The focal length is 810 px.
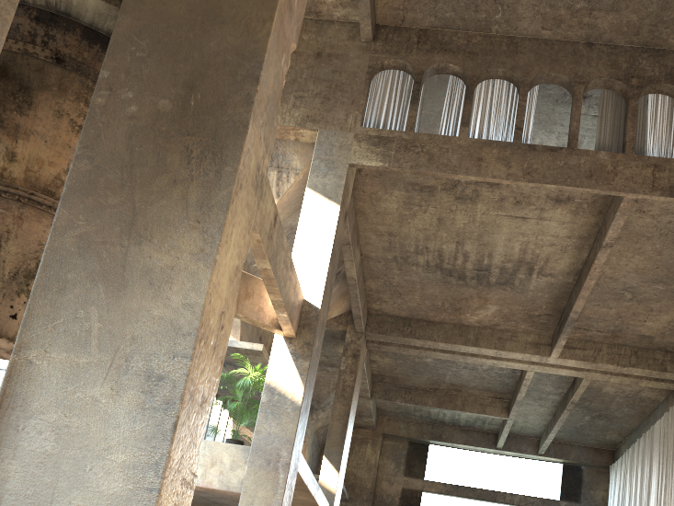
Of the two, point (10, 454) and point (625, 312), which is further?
point (625, 312)

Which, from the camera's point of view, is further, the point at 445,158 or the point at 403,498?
the point at 403,498

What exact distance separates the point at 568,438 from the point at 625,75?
1604cm

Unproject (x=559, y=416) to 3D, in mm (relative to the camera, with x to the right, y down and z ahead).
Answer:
(6570, 4761, 23300)

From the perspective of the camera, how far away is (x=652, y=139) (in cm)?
1359

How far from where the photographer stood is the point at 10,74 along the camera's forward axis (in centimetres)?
768

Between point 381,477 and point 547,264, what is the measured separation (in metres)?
13.7

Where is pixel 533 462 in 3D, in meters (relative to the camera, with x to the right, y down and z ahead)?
(13.77, 14.46, 54.72)

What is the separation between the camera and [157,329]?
4.79 meters

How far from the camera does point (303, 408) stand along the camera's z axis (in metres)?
11.8

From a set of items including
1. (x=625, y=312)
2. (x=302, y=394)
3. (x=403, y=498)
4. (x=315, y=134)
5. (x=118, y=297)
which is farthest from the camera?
(x=403, y=498)

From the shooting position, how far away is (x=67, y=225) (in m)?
5.18

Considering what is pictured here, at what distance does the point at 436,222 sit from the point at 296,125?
3.48m

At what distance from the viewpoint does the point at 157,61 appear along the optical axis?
5713 millimetres

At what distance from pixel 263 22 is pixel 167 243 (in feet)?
5.65

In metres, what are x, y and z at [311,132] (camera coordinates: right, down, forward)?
(-0.42, -1.94, 13.93)

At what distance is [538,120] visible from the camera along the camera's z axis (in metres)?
19.4

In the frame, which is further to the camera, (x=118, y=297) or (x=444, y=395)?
(x=444, y=395)

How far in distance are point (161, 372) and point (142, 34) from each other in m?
2.45

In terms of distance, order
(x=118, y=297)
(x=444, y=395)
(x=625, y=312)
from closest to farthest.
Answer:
(x=118, y=297) → (x=625, y=312) → (x=444, y=395)

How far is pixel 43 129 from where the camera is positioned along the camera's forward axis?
7.73m

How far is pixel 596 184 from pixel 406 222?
13.4 ft

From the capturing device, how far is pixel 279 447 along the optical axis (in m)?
11.3
